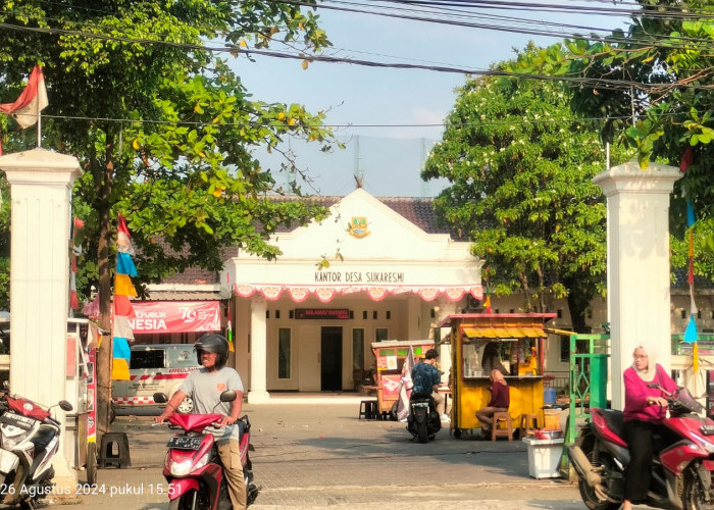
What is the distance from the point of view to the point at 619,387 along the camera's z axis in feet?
39.5

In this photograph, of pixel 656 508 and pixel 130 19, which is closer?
pixel 656 508

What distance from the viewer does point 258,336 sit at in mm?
32375

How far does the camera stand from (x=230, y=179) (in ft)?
54.7

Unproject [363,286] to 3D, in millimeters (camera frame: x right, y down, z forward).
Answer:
(195, 913, 32562)

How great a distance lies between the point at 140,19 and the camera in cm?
1407

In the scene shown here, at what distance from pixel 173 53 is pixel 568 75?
5078 mm

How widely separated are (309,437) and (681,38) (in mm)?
11228

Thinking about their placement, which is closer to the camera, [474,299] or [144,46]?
[144,46]

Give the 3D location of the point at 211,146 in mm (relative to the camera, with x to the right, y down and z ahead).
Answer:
(-2310, -1726, 17625)

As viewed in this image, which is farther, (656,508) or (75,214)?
(75,214)

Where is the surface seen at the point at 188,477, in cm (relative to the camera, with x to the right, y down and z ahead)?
(-129, 170, 846)

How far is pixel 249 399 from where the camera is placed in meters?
32.1

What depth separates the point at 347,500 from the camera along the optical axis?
11359 millimetres

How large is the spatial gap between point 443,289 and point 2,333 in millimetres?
19520

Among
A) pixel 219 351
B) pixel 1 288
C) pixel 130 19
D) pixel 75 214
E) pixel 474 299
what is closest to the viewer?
pixel 219 351

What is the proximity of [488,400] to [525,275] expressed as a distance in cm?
1380

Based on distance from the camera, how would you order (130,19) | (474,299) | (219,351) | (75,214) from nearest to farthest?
(219,351), (130,19), (75,214), (474,299)

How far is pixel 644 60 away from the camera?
12125mm

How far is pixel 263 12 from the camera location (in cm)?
1797

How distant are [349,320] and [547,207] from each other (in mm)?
8893

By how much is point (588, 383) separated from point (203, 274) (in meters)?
26.5

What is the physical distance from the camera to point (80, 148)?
17.3 metres
